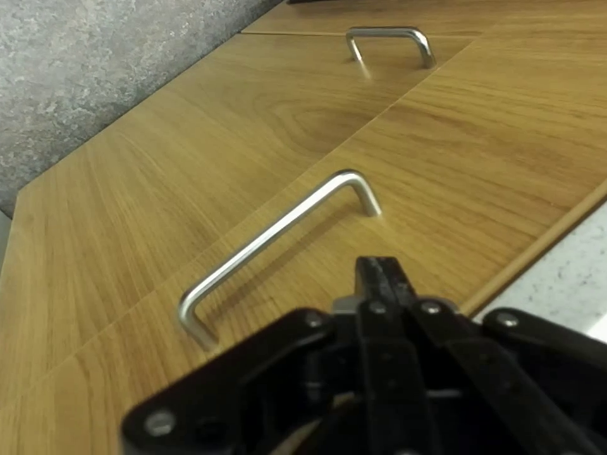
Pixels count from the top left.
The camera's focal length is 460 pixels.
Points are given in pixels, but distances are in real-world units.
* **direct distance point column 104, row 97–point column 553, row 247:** 0.85 metres.
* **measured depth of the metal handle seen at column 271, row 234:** 0.20 metres.
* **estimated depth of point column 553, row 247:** 0.17 metres.
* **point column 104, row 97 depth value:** 0.85 metres.
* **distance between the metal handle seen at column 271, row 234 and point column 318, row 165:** 0.10 metres.
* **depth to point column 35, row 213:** 0.59 metres.
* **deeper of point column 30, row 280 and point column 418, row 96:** Point column 30, row 280.
